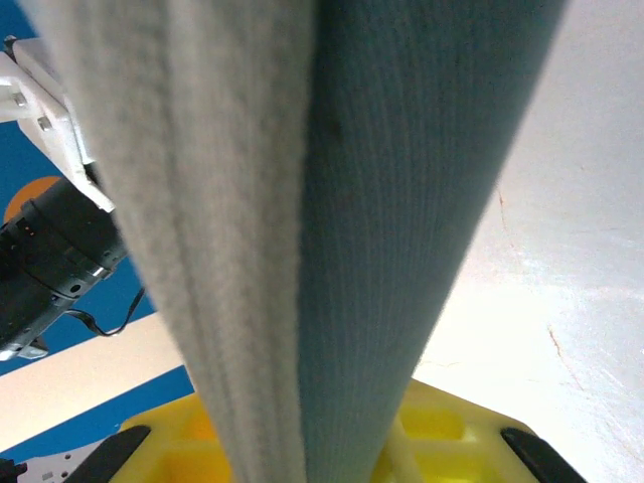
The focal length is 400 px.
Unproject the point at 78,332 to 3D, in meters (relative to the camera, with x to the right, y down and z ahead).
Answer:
(-0.442, 0.167, 0.718)

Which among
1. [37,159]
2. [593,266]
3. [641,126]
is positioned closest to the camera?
[641,126]

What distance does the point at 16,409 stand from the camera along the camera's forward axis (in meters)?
0.66

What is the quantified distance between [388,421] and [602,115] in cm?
14.6

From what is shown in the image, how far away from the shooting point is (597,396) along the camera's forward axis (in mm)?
187

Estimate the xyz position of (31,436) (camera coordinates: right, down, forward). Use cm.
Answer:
(-49.6, 33.5, 67.4)

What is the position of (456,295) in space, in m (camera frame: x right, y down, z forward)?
(0.085, 0.034, 0.246)

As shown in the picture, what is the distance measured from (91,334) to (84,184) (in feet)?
2.10

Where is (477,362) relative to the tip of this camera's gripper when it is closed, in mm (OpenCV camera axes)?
(99, 44, 157)

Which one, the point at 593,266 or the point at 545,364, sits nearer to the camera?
the point at 593,266

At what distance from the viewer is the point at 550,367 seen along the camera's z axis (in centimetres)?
20.4

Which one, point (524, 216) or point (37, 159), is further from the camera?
point (37, 159)

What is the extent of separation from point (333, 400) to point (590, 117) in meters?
0.15

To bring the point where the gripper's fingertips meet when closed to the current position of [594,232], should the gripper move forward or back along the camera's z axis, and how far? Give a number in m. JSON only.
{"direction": "forward", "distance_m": 0.069}

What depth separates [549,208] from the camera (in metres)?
0.17

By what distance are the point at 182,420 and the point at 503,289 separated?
19.2 cm

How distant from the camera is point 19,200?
68.7cm

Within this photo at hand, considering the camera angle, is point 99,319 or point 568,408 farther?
point 99,319

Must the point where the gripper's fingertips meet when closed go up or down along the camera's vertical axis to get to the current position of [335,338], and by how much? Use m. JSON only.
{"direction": "up", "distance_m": 0.020}

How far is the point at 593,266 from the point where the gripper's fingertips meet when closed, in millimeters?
139

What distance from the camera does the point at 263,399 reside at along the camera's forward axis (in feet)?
0.17

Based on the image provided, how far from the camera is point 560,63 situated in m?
0.15

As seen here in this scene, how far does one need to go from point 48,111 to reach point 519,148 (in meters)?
0.20

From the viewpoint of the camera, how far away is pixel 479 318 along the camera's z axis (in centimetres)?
23.6

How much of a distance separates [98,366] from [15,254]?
61.8 centimetres

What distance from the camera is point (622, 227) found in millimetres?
153

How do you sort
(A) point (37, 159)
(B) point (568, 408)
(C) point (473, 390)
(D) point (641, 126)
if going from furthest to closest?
(A) point (37, 159), (C) point (473, 390), (B) point (568, 408), (D) point (641, 126)
